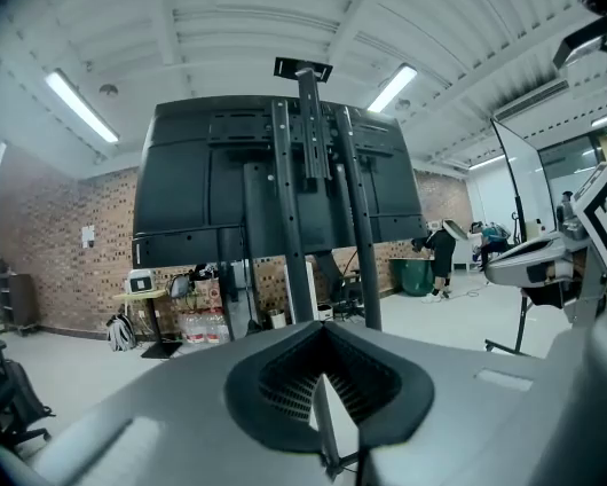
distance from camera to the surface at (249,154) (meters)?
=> 0.540 meters.
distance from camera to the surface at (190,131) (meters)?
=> 0.507 meters.
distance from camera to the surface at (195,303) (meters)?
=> 1.656 meters.
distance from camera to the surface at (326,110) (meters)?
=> 0.641 meters.
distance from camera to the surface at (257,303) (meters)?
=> 1.990 meters.
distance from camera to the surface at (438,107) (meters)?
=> 1.616 meters.
